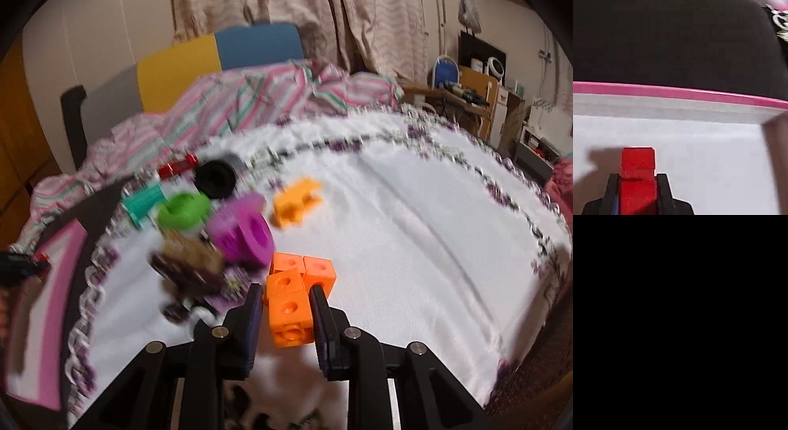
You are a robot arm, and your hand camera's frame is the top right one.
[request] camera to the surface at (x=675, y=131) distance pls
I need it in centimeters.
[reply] It's 15.5 centimeters away.
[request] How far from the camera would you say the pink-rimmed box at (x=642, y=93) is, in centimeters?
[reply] 13.3 centimeters, roughly.
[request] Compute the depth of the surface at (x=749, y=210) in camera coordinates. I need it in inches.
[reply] Its depth is about 5.7 inches.
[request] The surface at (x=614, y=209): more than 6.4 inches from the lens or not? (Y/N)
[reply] N
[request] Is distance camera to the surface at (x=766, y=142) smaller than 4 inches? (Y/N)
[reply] N
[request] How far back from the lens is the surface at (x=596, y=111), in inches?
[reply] 5.5 inches.
